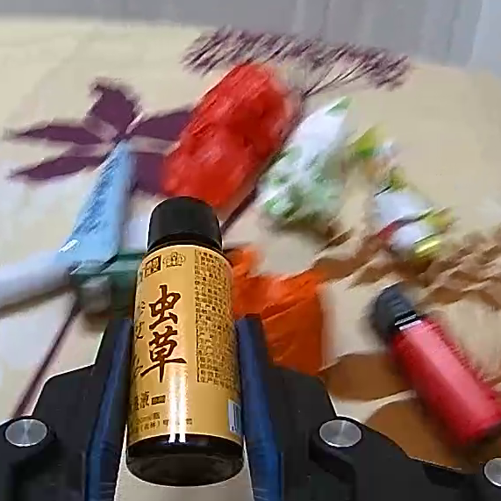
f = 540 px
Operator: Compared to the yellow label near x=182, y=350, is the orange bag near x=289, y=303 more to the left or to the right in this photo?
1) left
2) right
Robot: 2
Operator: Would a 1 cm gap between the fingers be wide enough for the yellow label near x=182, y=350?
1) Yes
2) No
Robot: 2
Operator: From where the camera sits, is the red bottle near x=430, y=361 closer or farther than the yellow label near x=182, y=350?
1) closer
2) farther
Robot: 2
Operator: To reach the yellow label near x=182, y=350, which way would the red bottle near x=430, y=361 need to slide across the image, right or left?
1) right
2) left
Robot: 2
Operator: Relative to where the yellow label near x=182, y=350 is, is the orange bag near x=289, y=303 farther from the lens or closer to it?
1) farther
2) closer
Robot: 1
